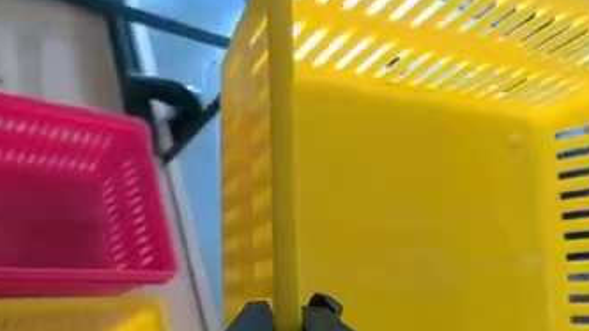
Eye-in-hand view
- Along the viewing direction, how far away is the spot at (179, 177)? [cm] Leave out the unit.
= 51
- From the camera's point of view, which is nearer: the spot at (469, 46) or the spot at (282, 181)?
= spot at (282, 181)
- How much distance lies between the spot at (458, 144) and the spot at (542, 57), point to point? [cm] Leave out the unit.
= 4
